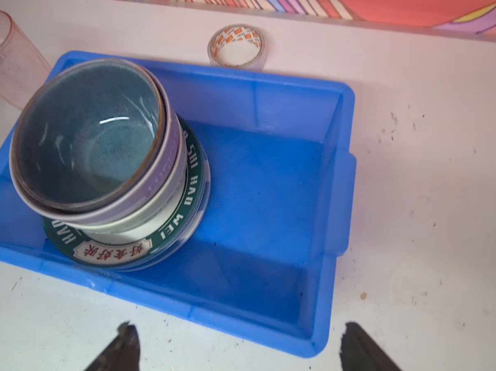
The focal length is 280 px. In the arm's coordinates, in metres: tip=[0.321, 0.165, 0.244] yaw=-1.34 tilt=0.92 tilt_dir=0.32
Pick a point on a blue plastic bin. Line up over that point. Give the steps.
Blue plastic bin: at (247, 280)
Going straight down, the gripper lands at: (258, 329)
Error right in the image ≈ -0.015 m
Error up in the image ≈ 0.044 m
Image right, in the arm's axes = (cos(yaw), sin(yaw)) = (cos(-1.34), sin(-1.34)) = (0.229, -0.973)
Image up, in the arm's axes = (-sin(yaw), cos(yaw)) = (0.973, 0.229)
Move = error right · image right + error up · image up = -0.015 · (0.229, -0.973) + 0.044 · (0.973, 0.229) = (0.039, 0.025) m
Goal = tip + move = (0.321, 0.165) + (0.039, 0.025) = (0.360, 0.190) m
Length of the move = √(0.039² + 0.025²) = 0.046 m
Already lined up (within 0.02 m)? 0.046 ≥ 0.02, so no
